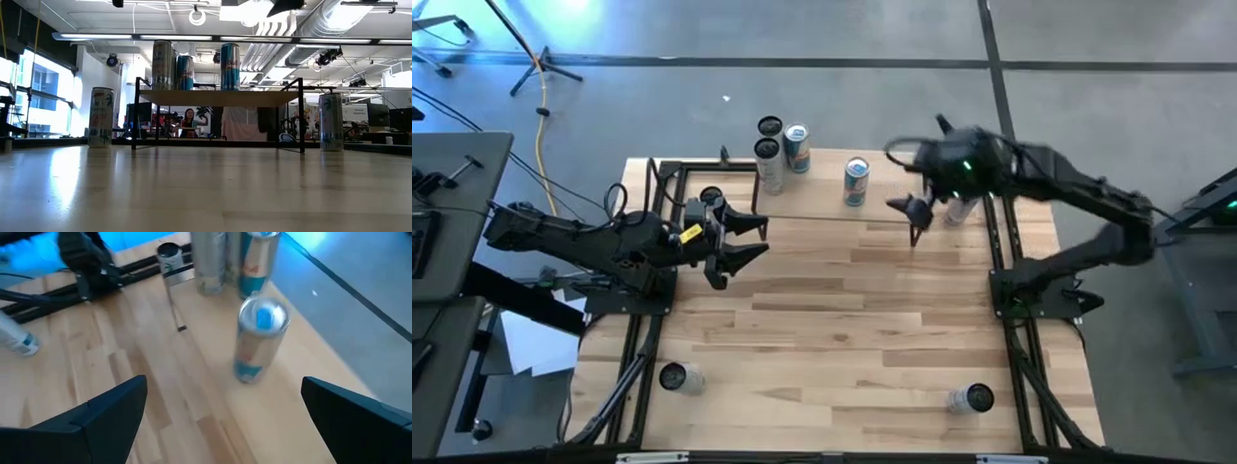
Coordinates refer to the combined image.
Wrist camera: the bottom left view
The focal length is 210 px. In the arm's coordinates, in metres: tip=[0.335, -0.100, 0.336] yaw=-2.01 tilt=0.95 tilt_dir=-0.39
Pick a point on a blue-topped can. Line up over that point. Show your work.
Blue-topped can: pixel (261, 338)
Going straight down, the gripper lands at: (227, 456)
Gap right in the image ≈ 0.036 m
Gap up in the image ≈ 0.080 m
Image right, in the arm's axes = (cos(yaw), sin(yaw)) = (cos(-2.01), sin(-2.01)) = (-0.425, -0.905)
Image up, in the arm's axes = (-sin(yaw), cos(yaw)) = (0.905, -0.425)
Move = gap right × image right + gap up × image up = 0.036 × (-0.425, -0.905) + 0.080 × (0.905, -0.425) = (0.057, -0.067) m
Goal = tip + move = (0.335, -0.100) + (0.057, -0.067) = (0.392, -0.167) m
Distance to move = √(0.057² + (-0.067)²) = 0.088 m
Lined up already (within 0.02 m)? 0.088 ≥ 0.02, so no
